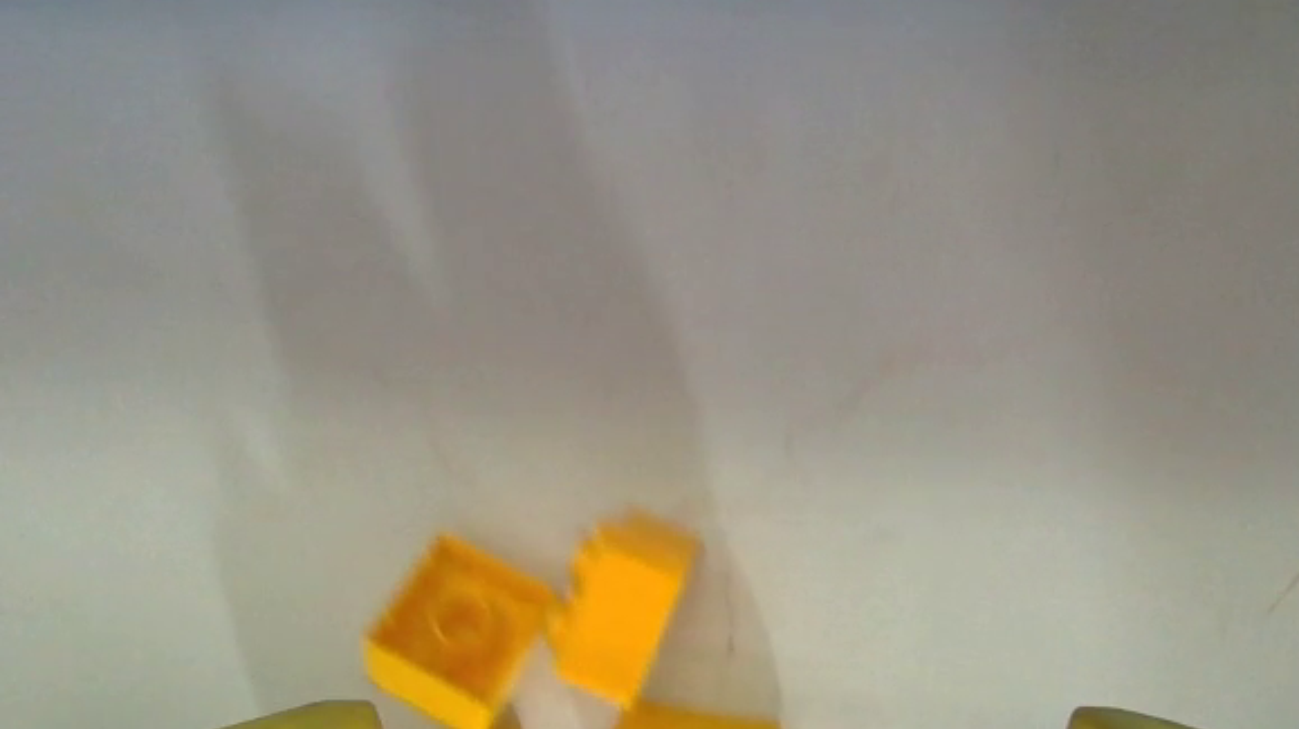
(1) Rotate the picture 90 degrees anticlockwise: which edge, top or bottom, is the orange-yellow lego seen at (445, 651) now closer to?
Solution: Bottom.
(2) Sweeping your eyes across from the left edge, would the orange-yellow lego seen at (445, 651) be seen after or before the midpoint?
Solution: Before.
